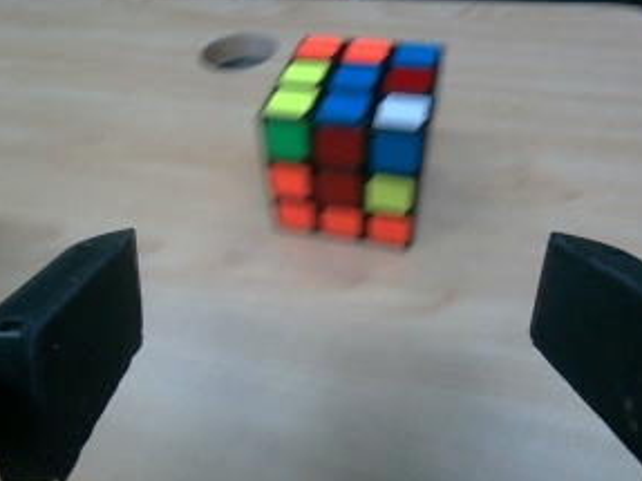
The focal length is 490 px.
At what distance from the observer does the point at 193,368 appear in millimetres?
161

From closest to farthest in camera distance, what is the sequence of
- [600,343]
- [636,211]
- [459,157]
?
1. [600,343]
2. [636,211]
3. [459,157]

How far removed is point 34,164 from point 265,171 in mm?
123

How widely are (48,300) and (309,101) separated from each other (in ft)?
0.402

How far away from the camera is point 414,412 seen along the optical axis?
5.85 inches

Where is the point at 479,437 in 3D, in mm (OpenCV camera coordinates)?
(45, 57, 143)

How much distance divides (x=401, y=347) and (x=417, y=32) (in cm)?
22.7

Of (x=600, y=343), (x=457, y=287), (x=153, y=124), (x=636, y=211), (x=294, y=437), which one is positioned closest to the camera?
(x=600, y=343)

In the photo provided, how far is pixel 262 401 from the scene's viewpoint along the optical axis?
0.152 m

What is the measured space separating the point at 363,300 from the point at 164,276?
7.8cm

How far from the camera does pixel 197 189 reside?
8.71 inches

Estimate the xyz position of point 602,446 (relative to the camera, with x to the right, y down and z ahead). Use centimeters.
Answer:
(7.8, 5.7, 14.1)

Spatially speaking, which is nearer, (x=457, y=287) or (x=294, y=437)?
(x=294, y=437)

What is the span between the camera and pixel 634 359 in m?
0.076

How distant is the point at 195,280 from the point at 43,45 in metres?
0.264

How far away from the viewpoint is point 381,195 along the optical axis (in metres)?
0.178

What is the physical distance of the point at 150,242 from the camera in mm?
200

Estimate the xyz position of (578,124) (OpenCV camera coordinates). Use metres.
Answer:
(0.122, -0.056, 0.239)

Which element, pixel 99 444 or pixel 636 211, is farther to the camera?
pixel 636 211

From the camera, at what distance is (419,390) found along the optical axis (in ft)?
0.503

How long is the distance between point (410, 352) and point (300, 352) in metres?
0.036

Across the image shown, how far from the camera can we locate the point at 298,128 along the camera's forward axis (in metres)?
0.166

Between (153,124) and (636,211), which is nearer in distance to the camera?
(636,211)
